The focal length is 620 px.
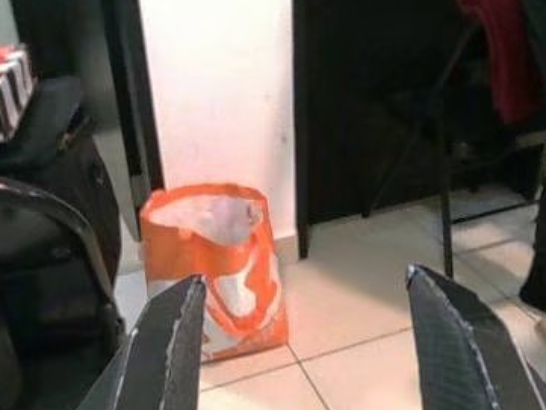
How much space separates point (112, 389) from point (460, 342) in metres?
0.05

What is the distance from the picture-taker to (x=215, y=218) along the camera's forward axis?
1254 mm

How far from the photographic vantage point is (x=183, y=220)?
1234 mm

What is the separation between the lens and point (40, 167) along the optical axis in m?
0.64

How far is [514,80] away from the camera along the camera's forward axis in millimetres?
1226

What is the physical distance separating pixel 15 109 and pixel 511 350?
2.261ft

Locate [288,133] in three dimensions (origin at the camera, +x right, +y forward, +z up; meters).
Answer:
(0.033, 1.380, 0.161)

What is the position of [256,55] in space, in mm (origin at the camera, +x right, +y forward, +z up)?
(-36, 1269, 311)

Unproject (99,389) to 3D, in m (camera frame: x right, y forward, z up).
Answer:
(-0.023, 0.080, -0.024)

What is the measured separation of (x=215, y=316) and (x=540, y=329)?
714mm

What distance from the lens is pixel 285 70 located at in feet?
4.30

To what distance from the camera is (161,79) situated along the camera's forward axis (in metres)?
1.22

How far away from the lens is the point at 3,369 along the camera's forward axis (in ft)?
2.19

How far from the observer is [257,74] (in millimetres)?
1289

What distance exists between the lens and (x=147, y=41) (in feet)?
3.88

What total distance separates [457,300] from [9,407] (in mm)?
696
